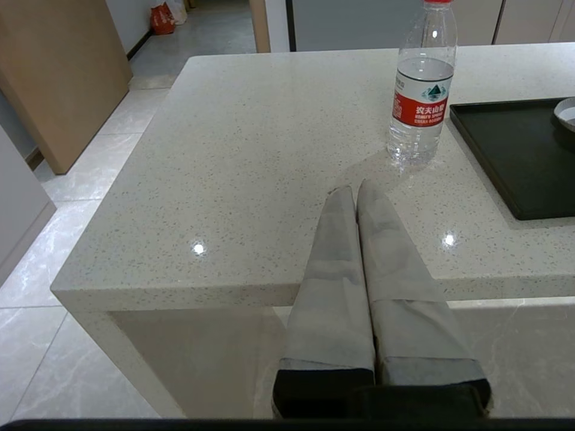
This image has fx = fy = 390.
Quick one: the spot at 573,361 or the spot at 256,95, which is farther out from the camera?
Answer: the spot at 573,361
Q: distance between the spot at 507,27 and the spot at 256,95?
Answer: approximately 67.8 in
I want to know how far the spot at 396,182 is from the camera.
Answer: approximately 18.4 in
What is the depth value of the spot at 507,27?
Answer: approximately 70.1 in
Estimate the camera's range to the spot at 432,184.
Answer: approximately 18.0 in
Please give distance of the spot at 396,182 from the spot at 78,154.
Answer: approximately 95.8 in
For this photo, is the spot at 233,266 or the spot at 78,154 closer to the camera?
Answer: the spot at 233,266
